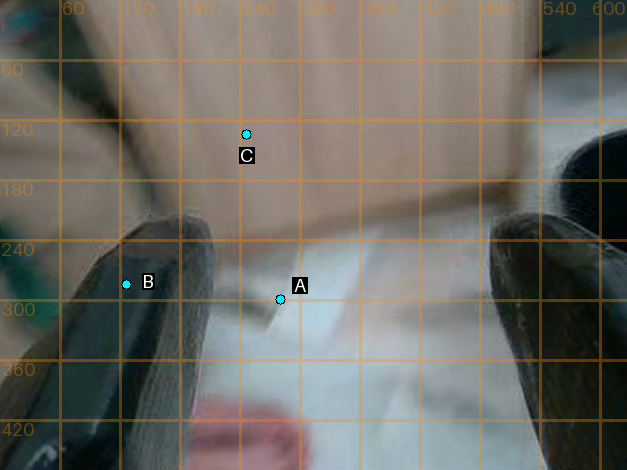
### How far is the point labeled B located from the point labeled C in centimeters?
roughly 87.7 cm

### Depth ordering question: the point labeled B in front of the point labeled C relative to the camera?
Yes.

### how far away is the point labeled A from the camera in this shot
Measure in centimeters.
The depth is 105.8 cm.

